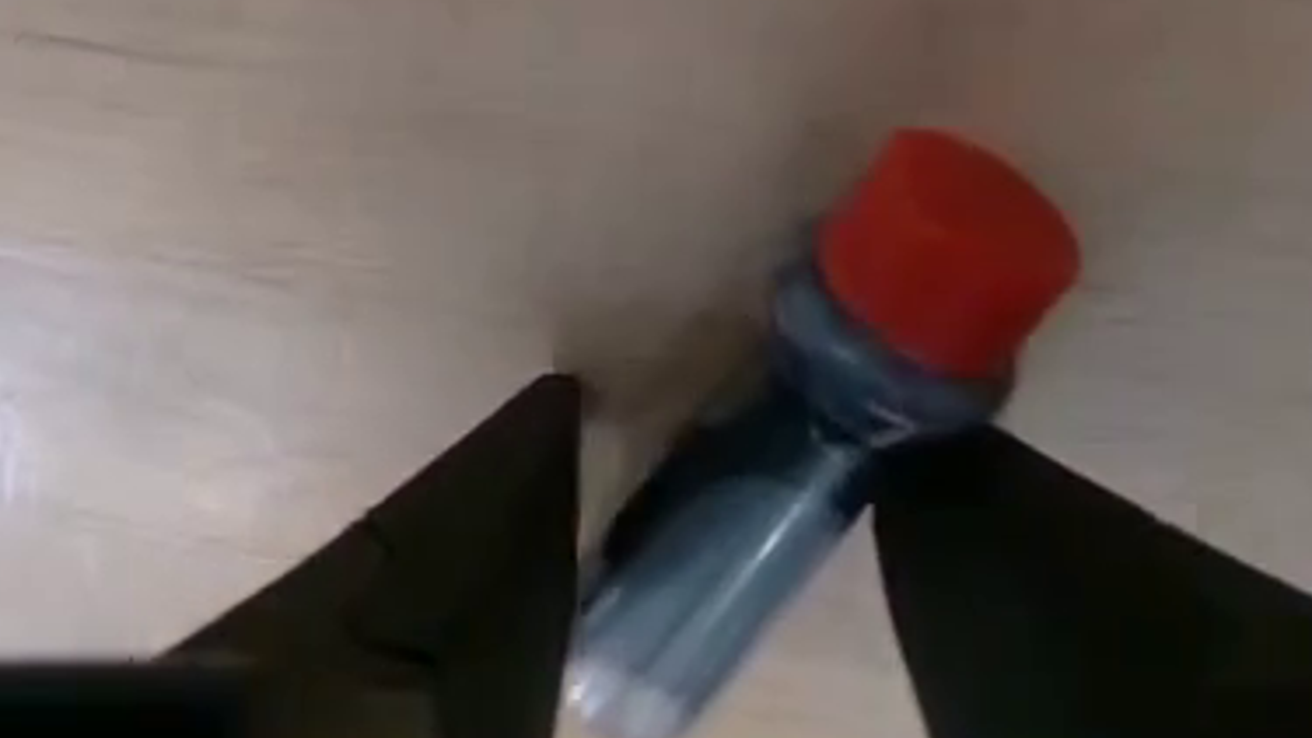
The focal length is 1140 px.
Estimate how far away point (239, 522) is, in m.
0.13
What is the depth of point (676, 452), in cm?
9.6
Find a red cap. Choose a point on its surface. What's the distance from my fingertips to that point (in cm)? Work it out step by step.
Where the fingertips would meet: pixel (741, 422), depth: about 10.9 cm
Red cap: pixel (953, 250), depth: about 7.8 cm
Ahead = object depth - fingertip depth = 7.8 - 10.9 = -3.1 cm
Right of the fingertips: about 1.2 cm
Down from the fingertips: about -1.7 cm
Distance = sqrt(ahead^2 + right^2 + down^2) = sqrt((-3.1)^2 + 1.2^2 + (-1.7)^2) = 3.7 cm
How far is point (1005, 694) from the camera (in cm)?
7.6
